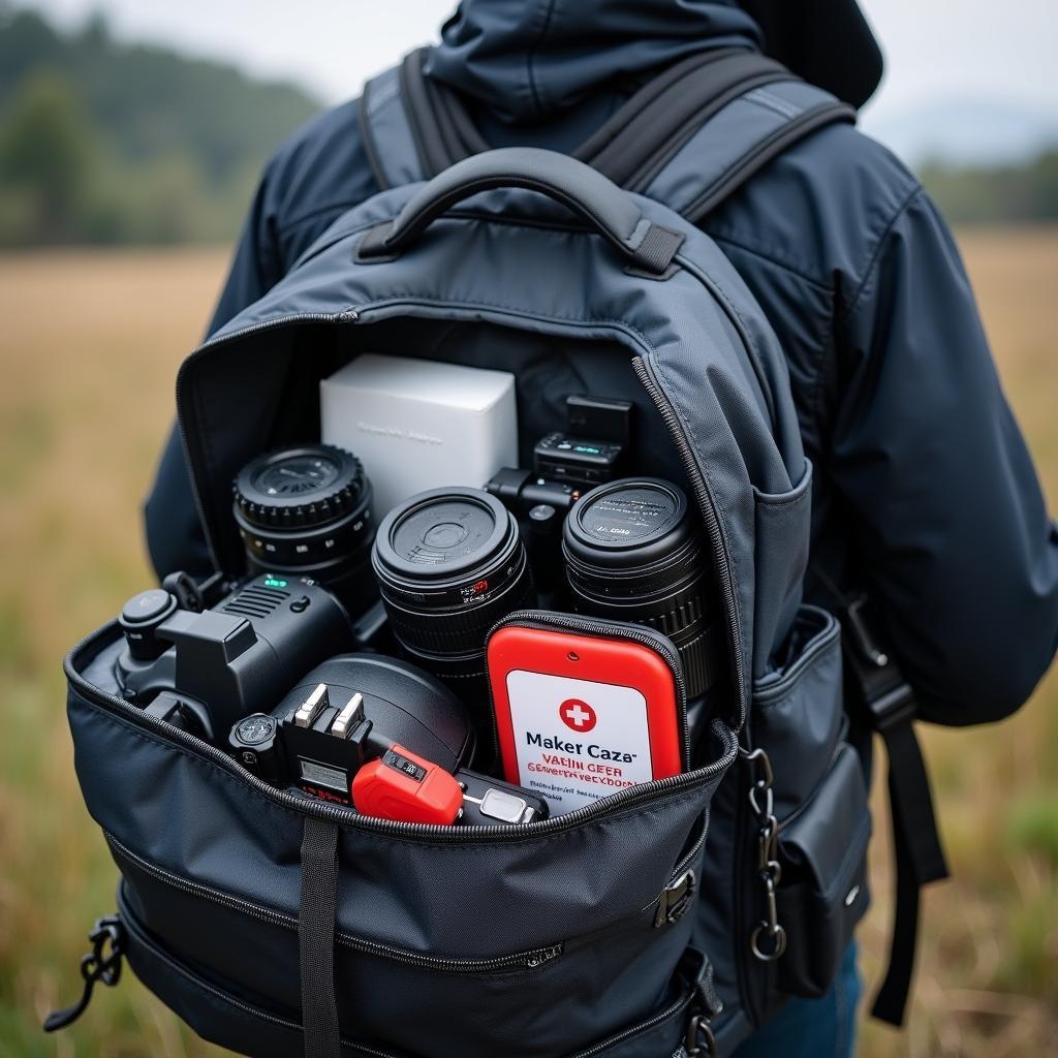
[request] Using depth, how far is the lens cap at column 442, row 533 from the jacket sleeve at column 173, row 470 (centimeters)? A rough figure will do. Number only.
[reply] 32
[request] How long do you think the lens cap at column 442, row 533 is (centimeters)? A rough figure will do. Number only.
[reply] 7
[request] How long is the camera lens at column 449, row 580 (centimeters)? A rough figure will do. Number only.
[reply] 12
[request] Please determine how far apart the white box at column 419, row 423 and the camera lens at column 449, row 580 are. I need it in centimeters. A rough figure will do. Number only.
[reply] 13
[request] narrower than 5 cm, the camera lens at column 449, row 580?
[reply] No
